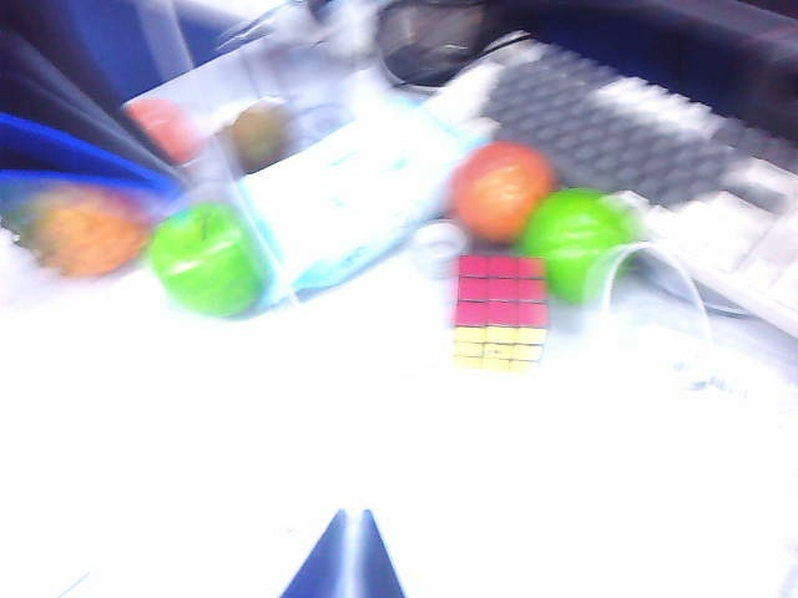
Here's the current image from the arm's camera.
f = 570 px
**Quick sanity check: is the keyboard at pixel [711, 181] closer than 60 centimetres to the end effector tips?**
yes

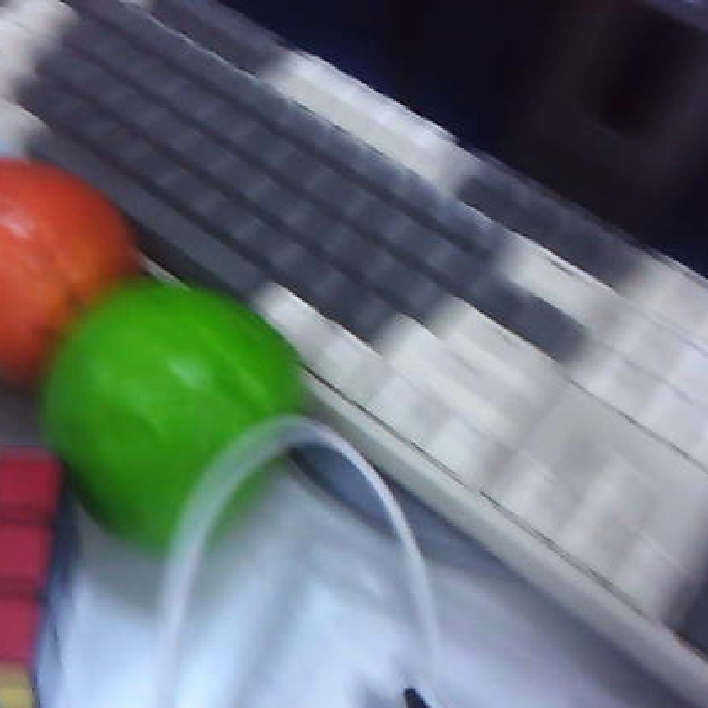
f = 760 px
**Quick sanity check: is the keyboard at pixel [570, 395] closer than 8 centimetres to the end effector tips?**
no

